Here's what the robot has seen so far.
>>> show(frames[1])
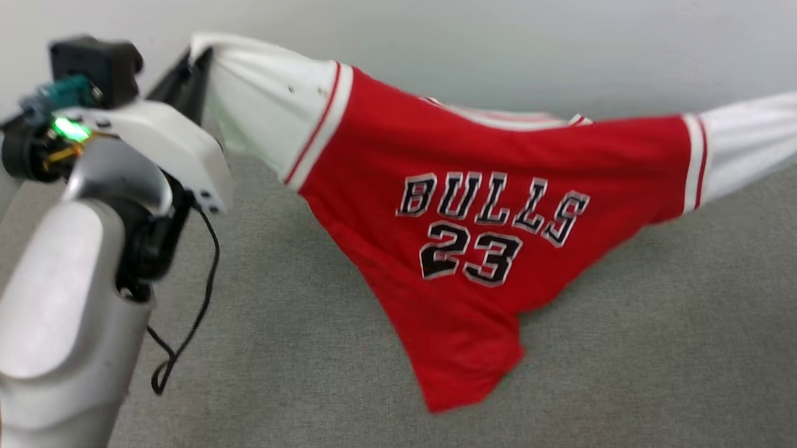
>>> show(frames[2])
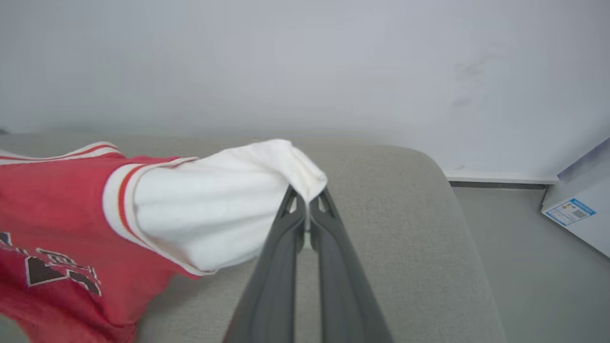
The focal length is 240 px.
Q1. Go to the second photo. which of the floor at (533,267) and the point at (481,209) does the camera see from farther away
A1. the point at (481,209)

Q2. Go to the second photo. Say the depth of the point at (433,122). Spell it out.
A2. twenty-four inches

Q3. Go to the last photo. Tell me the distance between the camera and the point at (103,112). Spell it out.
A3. twenty-four inches

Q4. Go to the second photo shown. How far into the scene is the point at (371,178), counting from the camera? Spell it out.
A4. eighteen inches

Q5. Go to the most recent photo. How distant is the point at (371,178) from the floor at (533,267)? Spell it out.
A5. twenty-four inches

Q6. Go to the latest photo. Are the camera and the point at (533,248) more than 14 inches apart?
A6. yes

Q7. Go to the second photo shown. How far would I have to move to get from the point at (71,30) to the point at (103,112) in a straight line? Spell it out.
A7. eight inches

